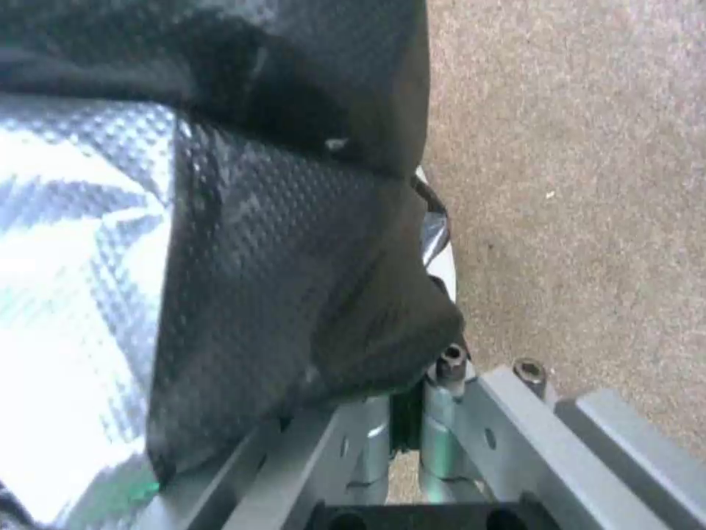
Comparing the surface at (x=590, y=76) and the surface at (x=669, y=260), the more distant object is the surface at (x=590, y=76).
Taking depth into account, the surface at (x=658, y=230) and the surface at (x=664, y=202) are 17 mm apart.
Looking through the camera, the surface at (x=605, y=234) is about 279 mm away.
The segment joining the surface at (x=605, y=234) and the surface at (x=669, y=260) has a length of 42 mm.
